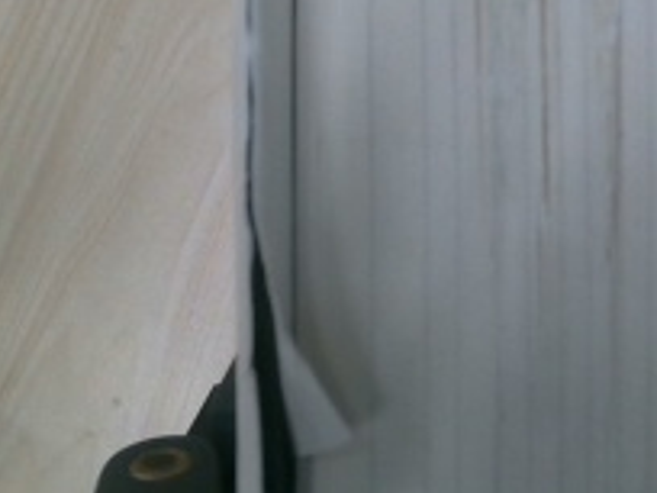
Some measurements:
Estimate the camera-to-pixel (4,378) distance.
25.9 cm
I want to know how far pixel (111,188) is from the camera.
26.3 cm
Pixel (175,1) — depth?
27.0 cm
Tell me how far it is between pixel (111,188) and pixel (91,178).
0.8 cm
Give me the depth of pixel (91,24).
27.1 cm
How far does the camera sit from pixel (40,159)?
26.7 cm
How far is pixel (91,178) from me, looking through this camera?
26.5 cm
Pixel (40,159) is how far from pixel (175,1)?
7.6 cm
